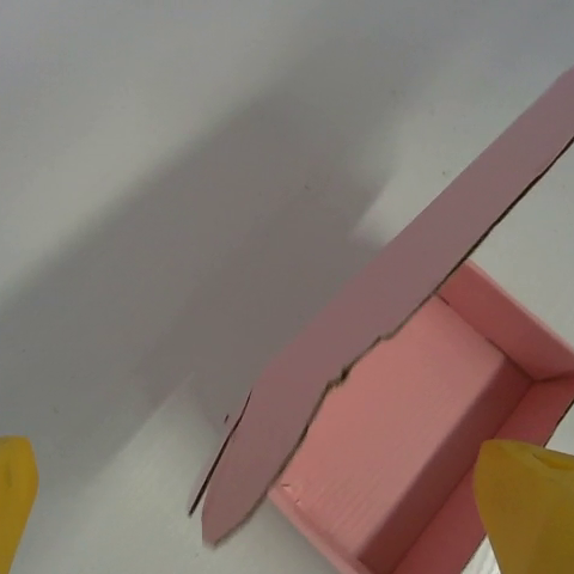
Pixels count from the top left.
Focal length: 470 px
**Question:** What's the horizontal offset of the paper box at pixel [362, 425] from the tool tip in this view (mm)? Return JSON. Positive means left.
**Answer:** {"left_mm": -56}

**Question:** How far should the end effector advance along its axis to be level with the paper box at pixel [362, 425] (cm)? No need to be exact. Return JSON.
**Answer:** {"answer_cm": 12}

